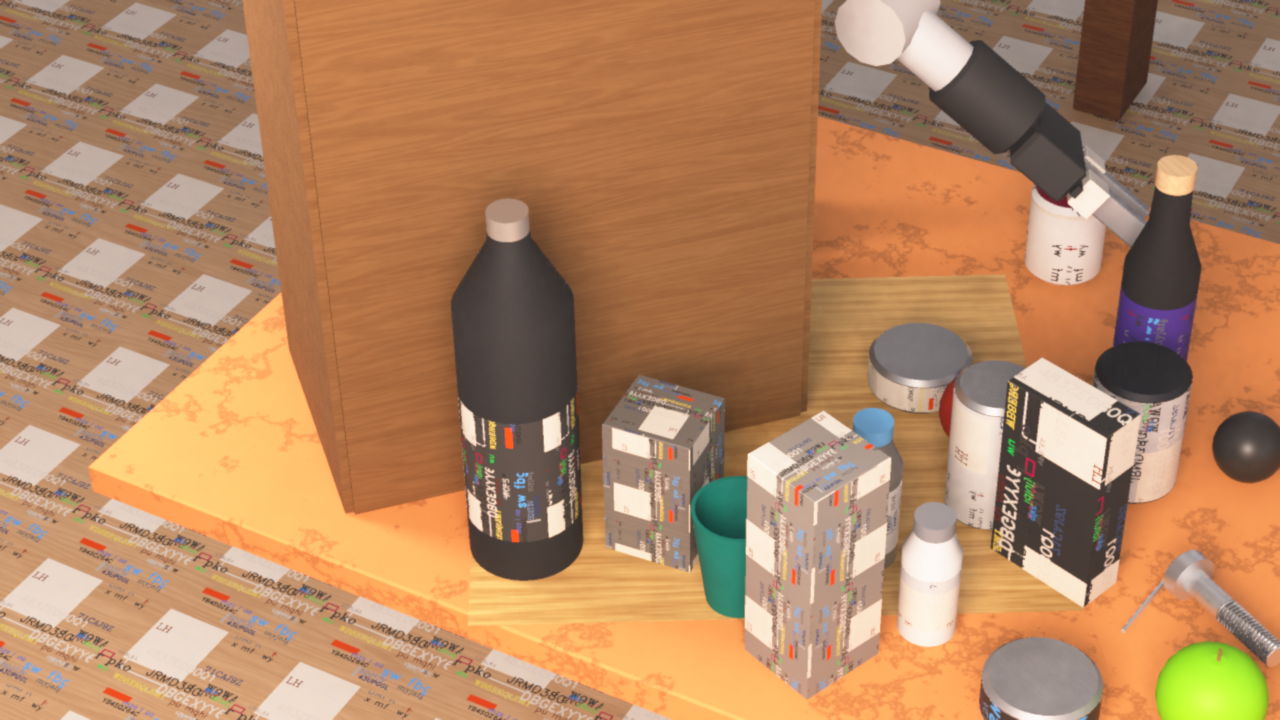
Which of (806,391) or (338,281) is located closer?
(338,281)

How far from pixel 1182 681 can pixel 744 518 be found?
34.6 centimetres

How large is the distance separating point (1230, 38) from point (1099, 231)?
1.695 metres

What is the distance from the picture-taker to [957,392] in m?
1.819

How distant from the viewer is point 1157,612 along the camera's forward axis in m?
1.801

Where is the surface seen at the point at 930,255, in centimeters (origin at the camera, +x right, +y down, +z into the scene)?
(25.9, -9.3, 215.9)

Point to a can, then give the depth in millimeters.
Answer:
(1159, 404), 1829 millimeters

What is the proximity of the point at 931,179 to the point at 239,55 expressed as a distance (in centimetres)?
169.1

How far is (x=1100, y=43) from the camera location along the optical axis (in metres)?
3.428

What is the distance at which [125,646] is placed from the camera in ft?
8.805

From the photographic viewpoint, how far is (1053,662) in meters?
1.714

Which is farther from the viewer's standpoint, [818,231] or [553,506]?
[818,231]

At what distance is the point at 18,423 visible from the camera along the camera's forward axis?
9.811 feet

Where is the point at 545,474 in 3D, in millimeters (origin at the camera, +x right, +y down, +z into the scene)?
(-69, 84, 1777)

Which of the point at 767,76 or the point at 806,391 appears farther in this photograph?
the point at 806,391

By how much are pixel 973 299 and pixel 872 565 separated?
0.465m

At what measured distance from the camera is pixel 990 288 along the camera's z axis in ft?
6.953

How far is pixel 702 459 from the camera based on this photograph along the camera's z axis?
179.8 cm
